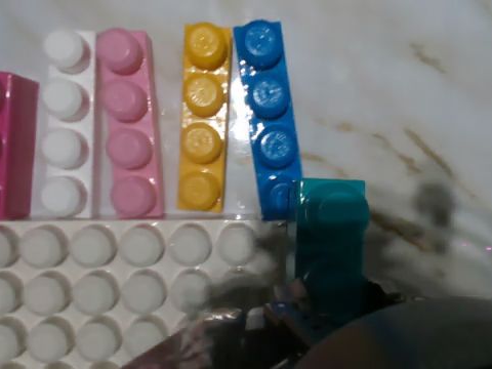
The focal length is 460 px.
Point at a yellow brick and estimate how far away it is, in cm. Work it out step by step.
Location: (202, 116)
Edge pixels: (200, 210), (208, 23)
Size in the image = √((208 - 200)² + (210 - 23)²) = 187 px
True size ≈ 11.9 cm
Depth = focal length · true size / size in the image = 460 · 11.9 / 187 = 29.3 cm
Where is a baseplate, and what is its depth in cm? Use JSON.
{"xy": [71, 297], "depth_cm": 31.2}
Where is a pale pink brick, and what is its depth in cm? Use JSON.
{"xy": [127, 125], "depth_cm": 31.3}
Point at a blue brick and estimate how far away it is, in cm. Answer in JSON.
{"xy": [267, 117], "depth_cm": 29.0}
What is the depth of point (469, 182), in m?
0.341
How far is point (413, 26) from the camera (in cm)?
33.4
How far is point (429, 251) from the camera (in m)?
0.343
